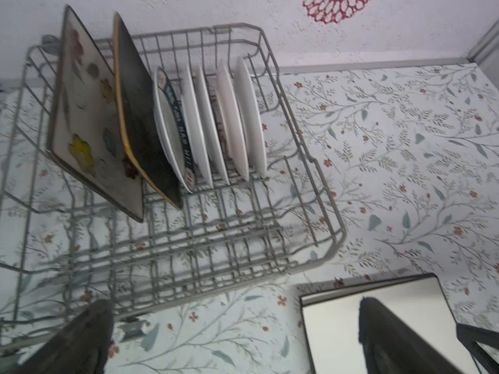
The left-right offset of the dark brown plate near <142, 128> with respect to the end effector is eleven centimetres left.
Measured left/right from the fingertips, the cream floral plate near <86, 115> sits eighteen centimetres left.
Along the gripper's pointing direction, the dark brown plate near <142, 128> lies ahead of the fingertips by twenty-four centimetres.
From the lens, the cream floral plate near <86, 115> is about thirty-two centimetres away.
